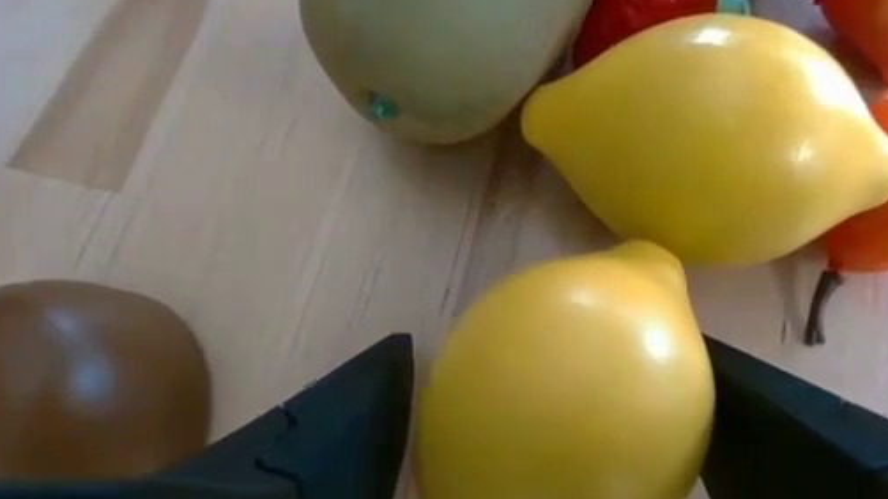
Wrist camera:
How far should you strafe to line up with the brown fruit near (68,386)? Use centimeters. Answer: From here, 8.0 cm left.
